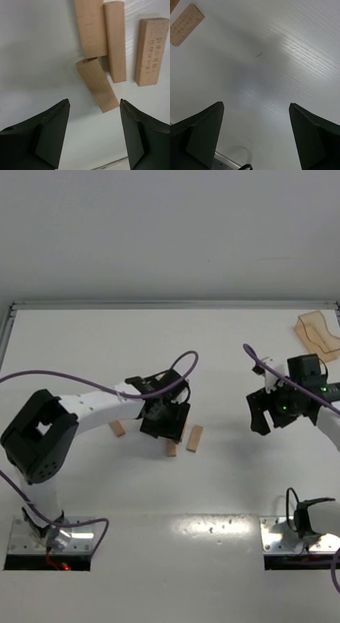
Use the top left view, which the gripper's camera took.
To grab the printed block @ column 152, row 51, do I steer left or right?
right
How far past the fingertips, in the pointing direction, is the printed block @ column 152, row 51, in centimeters? Leave out the unit.
3.9
how much do we shift the wrist sideways to center the fingers on the tilted block @ column 96, row 85
Report lengths in centimeters.
0.3 to the right
How far does the camera sit from the tilted block @ column 96, row 85, in centimeters? Leave out the unit.
15.8
